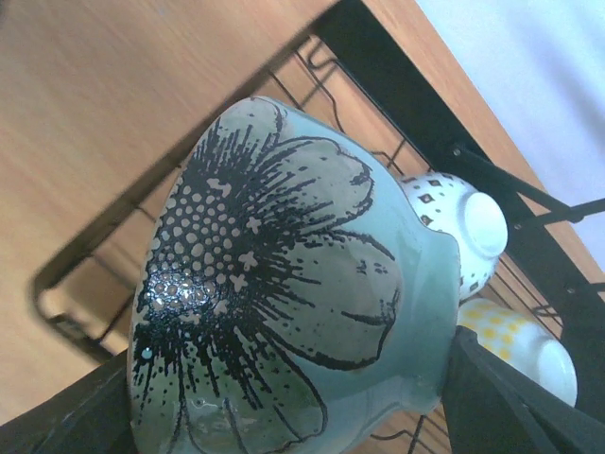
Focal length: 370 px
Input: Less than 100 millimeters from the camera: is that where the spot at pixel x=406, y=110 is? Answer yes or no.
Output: no
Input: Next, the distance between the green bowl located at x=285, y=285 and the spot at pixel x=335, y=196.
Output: 22 millimeters
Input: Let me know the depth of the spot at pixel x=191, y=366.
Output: 75 millimeters
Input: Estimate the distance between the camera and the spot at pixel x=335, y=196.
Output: 82 millimeters
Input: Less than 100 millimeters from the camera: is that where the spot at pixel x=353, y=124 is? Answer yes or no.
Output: no
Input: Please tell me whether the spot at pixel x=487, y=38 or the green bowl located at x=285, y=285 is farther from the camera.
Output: the spot at pixel x=487, y=38
